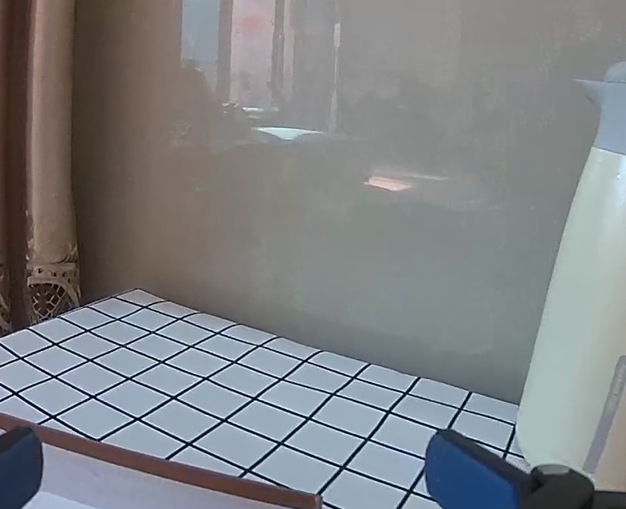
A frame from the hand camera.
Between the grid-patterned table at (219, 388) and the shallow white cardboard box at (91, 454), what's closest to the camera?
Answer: shallow white cardboard box
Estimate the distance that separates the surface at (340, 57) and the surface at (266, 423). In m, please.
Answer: 0.317
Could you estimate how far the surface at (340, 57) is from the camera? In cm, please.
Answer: 51.2
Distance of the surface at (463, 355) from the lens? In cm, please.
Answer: 50.5
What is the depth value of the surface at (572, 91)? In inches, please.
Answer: 16.8
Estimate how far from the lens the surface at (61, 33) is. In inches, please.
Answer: 22.7
